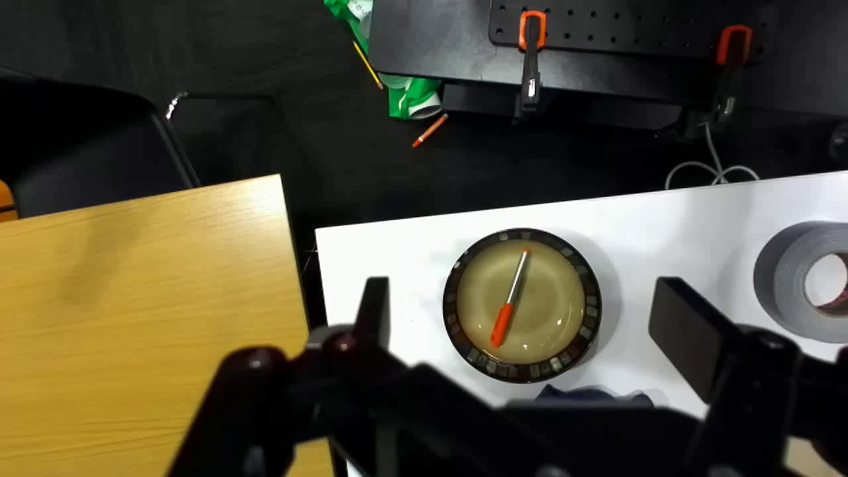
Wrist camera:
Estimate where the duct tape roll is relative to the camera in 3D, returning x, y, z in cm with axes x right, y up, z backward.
[43.5, -5.4, -58.2]
